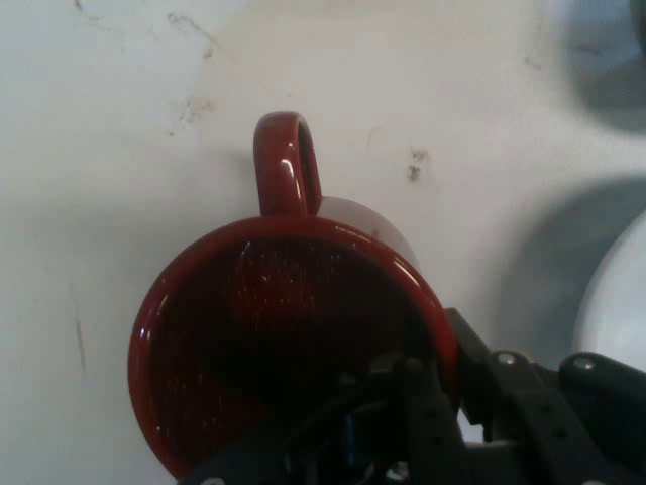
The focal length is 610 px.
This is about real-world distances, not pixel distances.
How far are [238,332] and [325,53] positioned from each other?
14.5 cm

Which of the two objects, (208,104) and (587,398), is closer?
(587,398)

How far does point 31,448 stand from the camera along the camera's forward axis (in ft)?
1.050

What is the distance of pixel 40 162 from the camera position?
305 mm

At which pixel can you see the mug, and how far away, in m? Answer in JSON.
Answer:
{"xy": [284, 345], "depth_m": 0.211}

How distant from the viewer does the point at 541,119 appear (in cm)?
27.6

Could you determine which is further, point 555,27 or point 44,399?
point 44,399

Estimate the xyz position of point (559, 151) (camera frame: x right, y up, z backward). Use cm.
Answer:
(10.6, 4.1, -27.6)

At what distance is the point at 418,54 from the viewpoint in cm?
27.9

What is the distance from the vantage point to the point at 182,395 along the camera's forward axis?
0.183 meters

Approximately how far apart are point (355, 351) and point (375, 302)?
0.064 feet

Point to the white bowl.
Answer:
(618, 304)

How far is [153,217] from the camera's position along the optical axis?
0.301 meters

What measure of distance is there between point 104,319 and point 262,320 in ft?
0.443

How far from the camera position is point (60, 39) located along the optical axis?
298mm

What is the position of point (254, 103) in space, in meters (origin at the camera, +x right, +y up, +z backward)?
(-0.033, 0.066, -0.290)

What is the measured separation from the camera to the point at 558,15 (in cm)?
27.1

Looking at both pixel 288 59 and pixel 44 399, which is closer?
pixel 288 59
